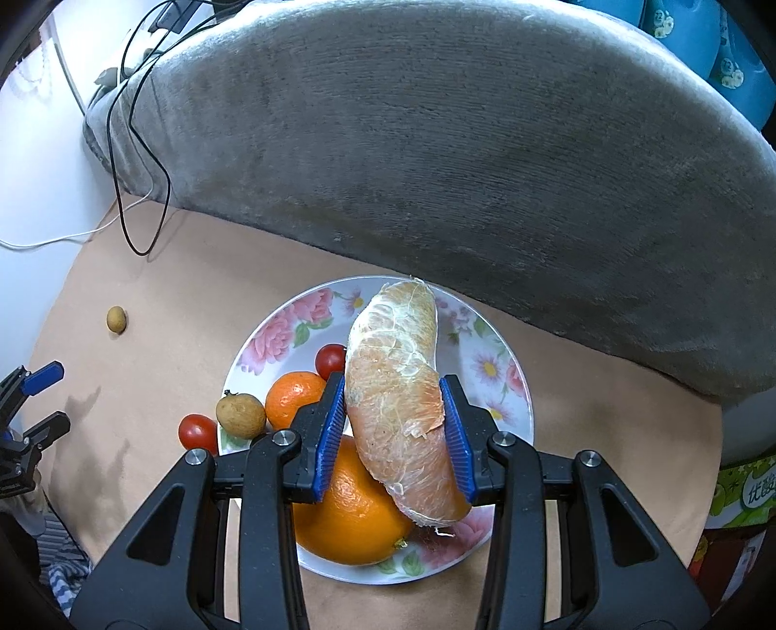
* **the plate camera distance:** 0.176 meters
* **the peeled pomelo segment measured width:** 0.034 meters
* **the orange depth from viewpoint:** 0.092 meters
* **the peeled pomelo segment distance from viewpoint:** 0.098 meters
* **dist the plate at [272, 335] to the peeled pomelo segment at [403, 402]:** 0.112 meters
